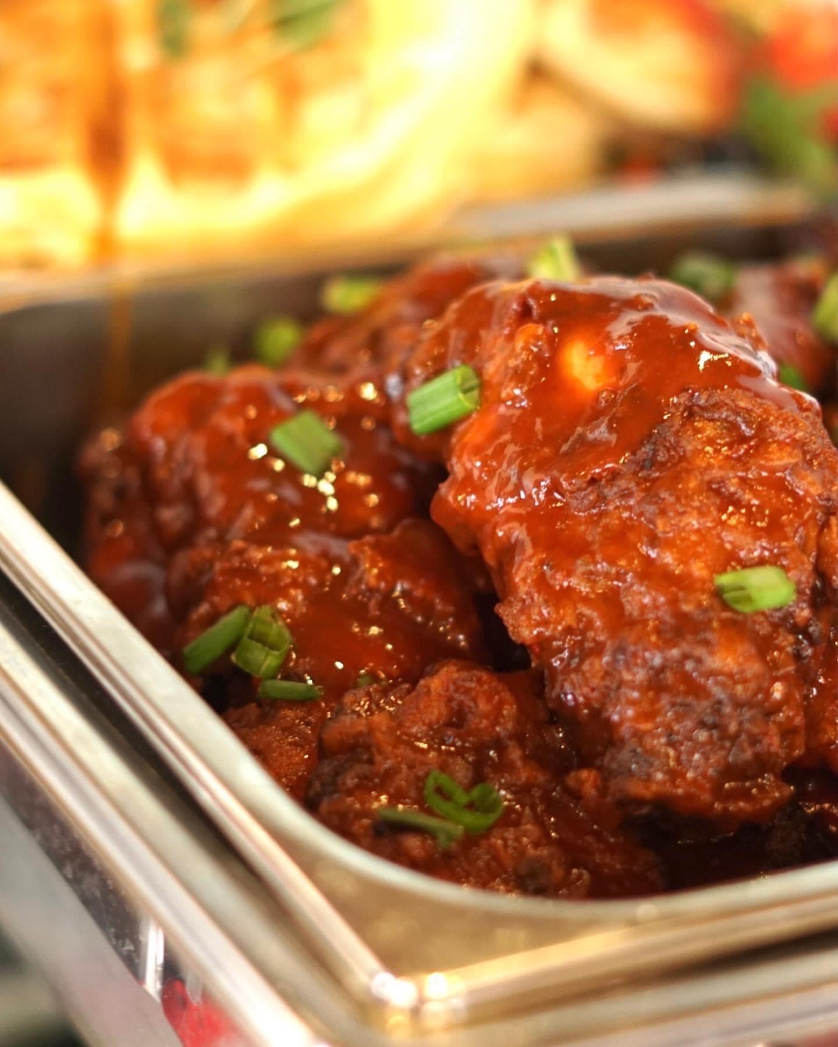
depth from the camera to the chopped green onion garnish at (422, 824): 27.7 centimetres
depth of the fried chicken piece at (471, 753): 29.3 centimetres
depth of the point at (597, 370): 30.0 centimetres
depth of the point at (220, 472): 35.4 centimetres
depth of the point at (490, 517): 30.1 centimetres
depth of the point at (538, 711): 30.4 centimetres
